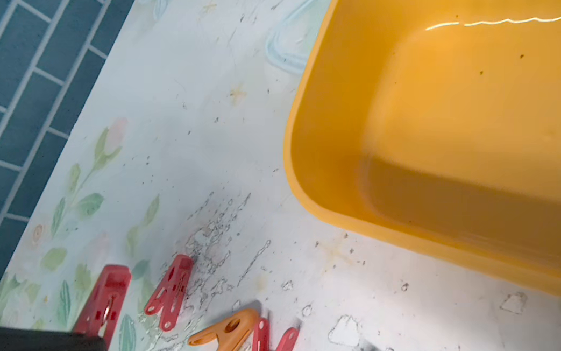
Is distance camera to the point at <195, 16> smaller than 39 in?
Yes
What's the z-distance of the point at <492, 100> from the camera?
Roughly 7.9 in
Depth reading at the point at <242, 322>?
Roughly 10.0 in
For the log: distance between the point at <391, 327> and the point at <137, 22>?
Roughly 19.9 in
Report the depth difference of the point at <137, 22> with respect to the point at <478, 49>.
Roughly 13.1 in
